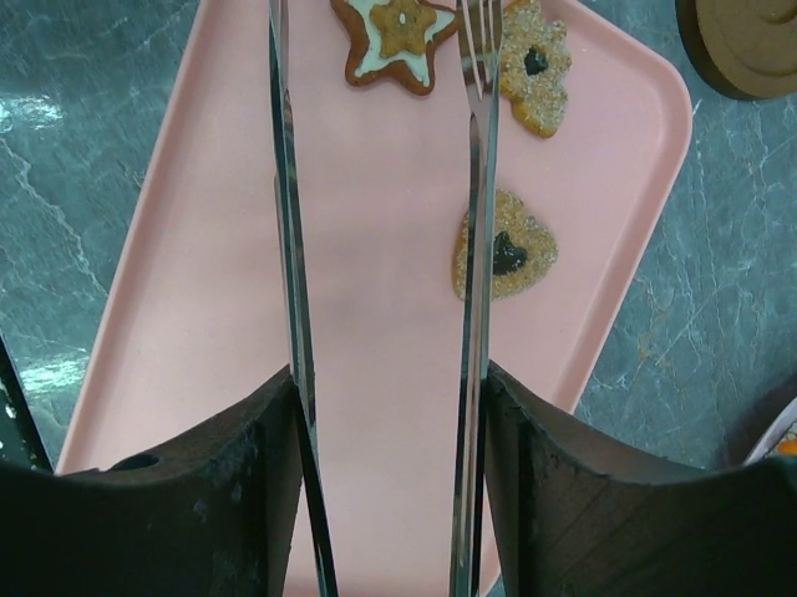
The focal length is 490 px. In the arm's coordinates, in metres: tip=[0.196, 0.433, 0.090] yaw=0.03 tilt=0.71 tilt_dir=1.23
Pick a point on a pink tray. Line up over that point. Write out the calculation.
Pink tray: at (192, 330)
Where the gripper would land: (341, 304)
Offset right in the picture ≈ -0.063 m
Offset up in the picture ≈ -0.007 m
Picture right, in the arm's axes = (cos(yaw), sin(yaw)) = (cos(0.03), sin(0.03)) = (1.000, 0.030)
Picture up, in the arm's axes = (-sin(yaw), cos(yaw)) = (-0.030, 1.000)
Move = offset right × picture right + offset up × picture up = -0.063 × (1.000, 0.030) + (-0.007) × (-0.030, 1.000) = (-0.063, -0.009) m
Target = tip + move = (0.196, 0.433) + (-0.063, -0.009) = (0.133, 0.424) m
Length of the move = √((-0.063)² + (-0.009)²) = 0.064 m
Lined up already (within 0.02 m)? 0.064 ≥ 0.02, so no
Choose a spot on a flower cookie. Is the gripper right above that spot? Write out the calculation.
Flower cookie: at (536, 56)
Where the gripper would land: (341, 304)
Offset right in the picture ≈ 0.085 m
Offset up in the picture ≈ 0.104 m
Picture right, in the arm's axes = (cos(yaw), sin(yaw)) = (cos(0.03), sin(0.03)) = (1.000, 0.030)
Picture up, in the arm's axes = (-sin(yaw), cos(yaw)) = (-0.030, 1.000)
Move = offset right × picture right + offset up × picture up = 0.085 × (1.000, 0.030) + 0.104 × (-0.030, 1.000) = (0.082, 0.107) m
Target = tip + move = (0.196, 0.433) + (0.082, 0.107) = (0.278, 0.540) m
Length of the move = √(0.082² + 0.107²) = 0.135 m
Lined up (within 0.02 m)? 0.135 ≥ 0.02, so no
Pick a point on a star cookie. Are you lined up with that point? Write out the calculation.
Star cookie: at (524, 245)
Where the gripper would land: (341, 304)
Offset right in the picture ≈ 0.084 m
Offset up in the picture ≈ 0.023 m
Picture right, in the arm's axes = (cos(yaw), sin(yaw)) = (cos(0.03), sin(0.03)) = (1.000, 0.030)
Picture up, in the arm's axes = (-sin(yaw), cos(yaw)) = (-0.030, 1.000)
Move = offset right × picture right + offset up × picture up = 0.084 × (1.000, 0.030) + 0.023 × (-0.030, 1.000) = (0.083, 0.026) m
Target = tip + move = (0.196, 0.433) + (0.083, 0.026) = (0.279, 0.459) m
Length of the move = √(0.083² + 0.026²) = 0.087 m
Lined up (within 0.02 m)? 0.087 ≥ 0.02, so no
